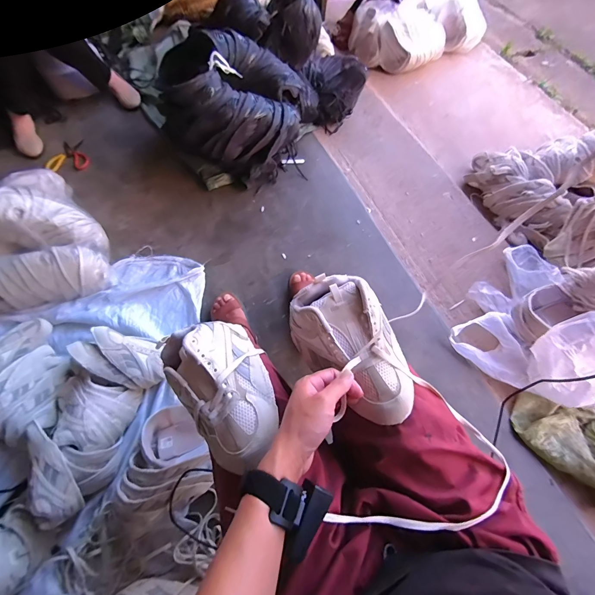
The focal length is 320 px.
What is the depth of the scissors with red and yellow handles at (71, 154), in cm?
120.2
